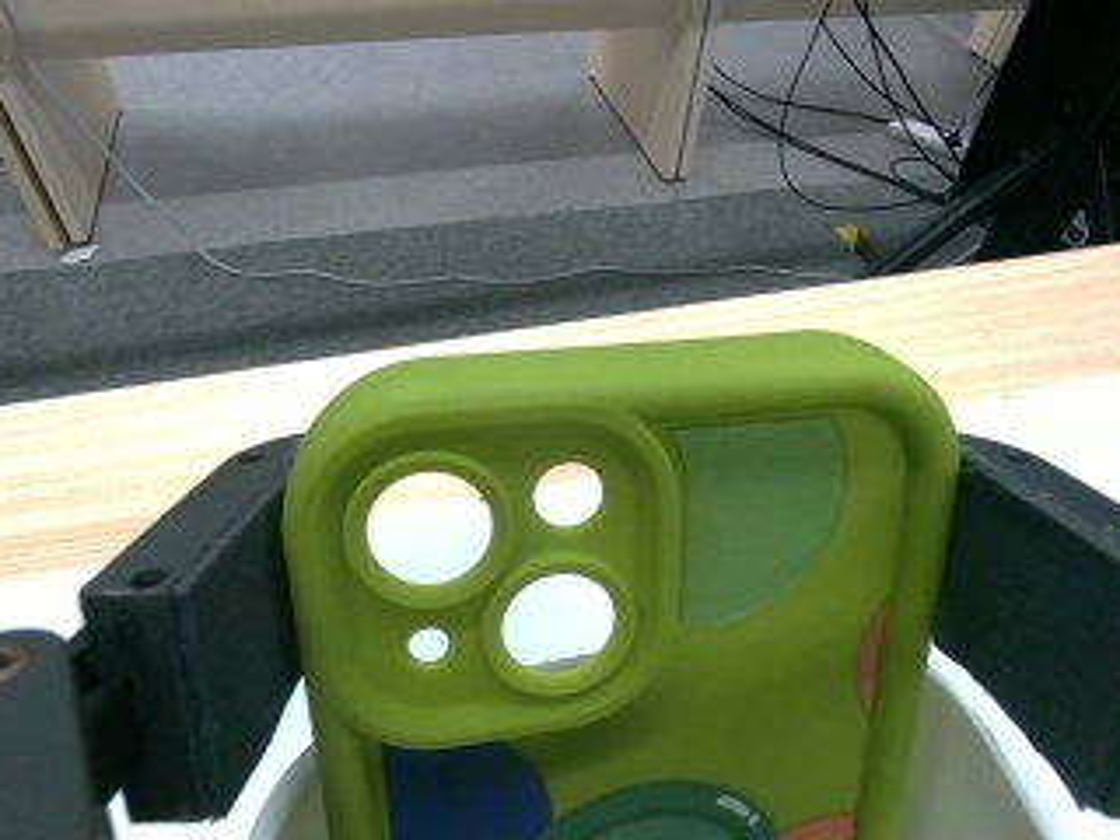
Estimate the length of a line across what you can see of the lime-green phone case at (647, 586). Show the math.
Actual size ≈ 7.3 cm
Endpoints: (295, 586), (936, 586)
Apparent size = 936 − 295 = 641 px
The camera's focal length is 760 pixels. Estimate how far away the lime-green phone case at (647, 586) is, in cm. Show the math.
Distance from the camera = focal length × actual size / apparent size = 760 × 7.3 / 641 = 8.7 cm
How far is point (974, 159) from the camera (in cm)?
124.9
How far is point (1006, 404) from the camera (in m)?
0.285
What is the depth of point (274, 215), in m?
1.522
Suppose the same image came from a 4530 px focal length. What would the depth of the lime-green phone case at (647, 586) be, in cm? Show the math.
Distance from the camera = focal length × actual size / apparent size = 4530 × 7.3 / 641 = 51.6 cm
